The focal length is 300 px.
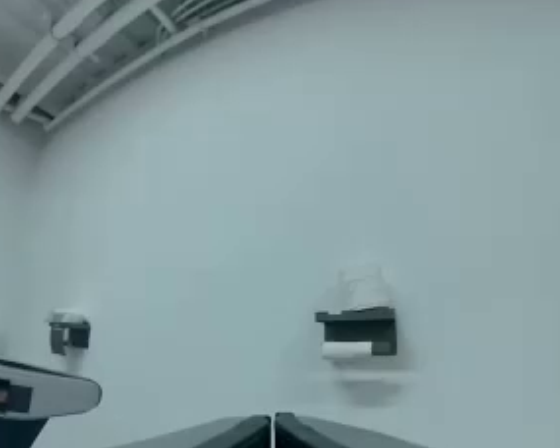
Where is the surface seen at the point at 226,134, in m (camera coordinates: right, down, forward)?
(-0.195, -0.336, 1.090)

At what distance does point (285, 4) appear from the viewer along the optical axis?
4.312 ft

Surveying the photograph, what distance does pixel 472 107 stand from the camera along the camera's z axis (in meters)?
0.749

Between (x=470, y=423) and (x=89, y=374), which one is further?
(x=89, y=374)

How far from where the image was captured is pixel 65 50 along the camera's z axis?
146.7cm

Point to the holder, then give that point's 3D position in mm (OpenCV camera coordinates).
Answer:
(358, 333), at (183, 248, 641)

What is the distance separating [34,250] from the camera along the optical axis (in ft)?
4.800

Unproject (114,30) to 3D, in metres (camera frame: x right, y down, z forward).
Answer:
(-0.861, -1.060, 1.351)

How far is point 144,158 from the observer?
4.124ft

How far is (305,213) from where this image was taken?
2.720 ft

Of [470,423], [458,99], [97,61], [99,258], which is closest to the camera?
[470,423]

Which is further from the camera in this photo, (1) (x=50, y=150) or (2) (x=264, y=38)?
(1) (x=50, y=150)

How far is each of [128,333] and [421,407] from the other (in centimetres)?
93.2

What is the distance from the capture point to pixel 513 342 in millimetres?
505

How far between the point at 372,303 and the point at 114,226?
108.0 centimetres

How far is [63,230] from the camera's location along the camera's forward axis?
1.362 meters

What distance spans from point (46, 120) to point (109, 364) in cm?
199.9

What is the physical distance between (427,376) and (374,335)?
5.87 inches
